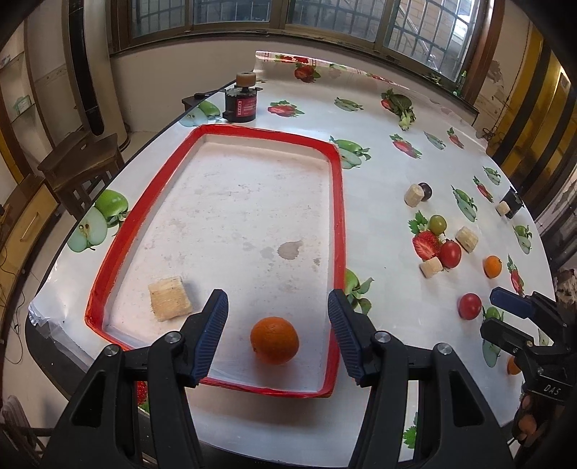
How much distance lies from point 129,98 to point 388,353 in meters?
2.222

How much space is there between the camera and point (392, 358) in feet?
0.203

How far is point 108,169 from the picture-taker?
0.739 metres

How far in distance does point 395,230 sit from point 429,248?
5.7 centimetres

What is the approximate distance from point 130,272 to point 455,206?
19.30 inches

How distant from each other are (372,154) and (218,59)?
4.502 feet

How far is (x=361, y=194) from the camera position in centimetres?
27.9

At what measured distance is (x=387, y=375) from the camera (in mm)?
55

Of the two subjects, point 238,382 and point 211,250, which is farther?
point 211,250

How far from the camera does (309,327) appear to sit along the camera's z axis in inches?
6.91

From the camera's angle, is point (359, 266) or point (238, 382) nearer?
point (238, 382)

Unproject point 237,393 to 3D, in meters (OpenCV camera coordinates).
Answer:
(-0.030, 0.119, 0.137)

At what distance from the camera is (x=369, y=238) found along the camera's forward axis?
0.784 ft

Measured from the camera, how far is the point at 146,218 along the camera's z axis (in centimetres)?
20.9

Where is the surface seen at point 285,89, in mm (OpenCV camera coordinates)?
(22, -385, 489)

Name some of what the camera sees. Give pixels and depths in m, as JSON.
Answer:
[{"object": "red-rimmed tray", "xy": [339, 202], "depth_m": 0.229}, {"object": "beige block", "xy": [168, 298], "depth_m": 0.149}, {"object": "orange", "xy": [275, 339], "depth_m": 0.136}]

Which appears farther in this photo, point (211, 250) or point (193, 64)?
point (193, 64)

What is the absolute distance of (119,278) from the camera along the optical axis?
0.171 m
